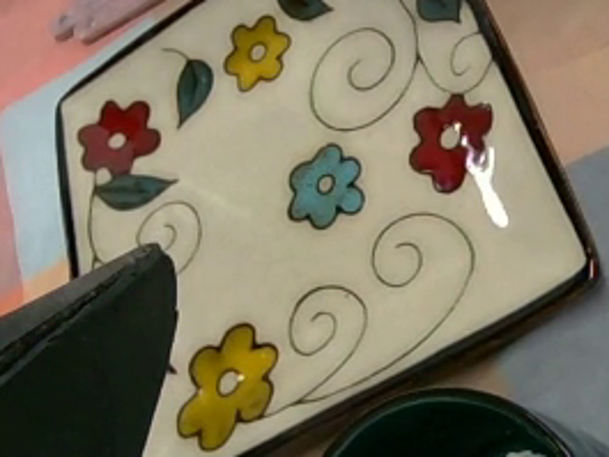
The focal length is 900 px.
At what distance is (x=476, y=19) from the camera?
33.7 centimetres

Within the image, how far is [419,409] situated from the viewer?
24.1 centimetres

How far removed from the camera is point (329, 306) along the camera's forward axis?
13.71 inches

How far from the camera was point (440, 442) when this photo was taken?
10.58 inches

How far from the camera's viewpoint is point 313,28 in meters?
0.396

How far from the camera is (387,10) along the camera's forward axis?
14.78 inches

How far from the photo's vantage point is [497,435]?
0.911 ft

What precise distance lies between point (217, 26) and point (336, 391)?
0.606 ft

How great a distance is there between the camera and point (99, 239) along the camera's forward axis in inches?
16.67

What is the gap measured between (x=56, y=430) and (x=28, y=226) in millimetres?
379

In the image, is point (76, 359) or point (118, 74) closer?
point (76, 359)

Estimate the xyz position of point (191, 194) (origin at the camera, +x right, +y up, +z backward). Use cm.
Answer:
(-4.8, 1.6, -40.8)

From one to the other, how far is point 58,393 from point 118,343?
1.9 centimetres

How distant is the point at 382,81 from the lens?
366 millimetres

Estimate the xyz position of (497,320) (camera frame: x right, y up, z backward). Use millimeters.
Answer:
(65, -31, -297)

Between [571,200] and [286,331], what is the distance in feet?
0.406

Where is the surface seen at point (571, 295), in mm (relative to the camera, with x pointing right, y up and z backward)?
(86, -22, -284)

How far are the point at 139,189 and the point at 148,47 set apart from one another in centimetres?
7.0

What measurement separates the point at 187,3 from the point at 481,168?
18.0 cm
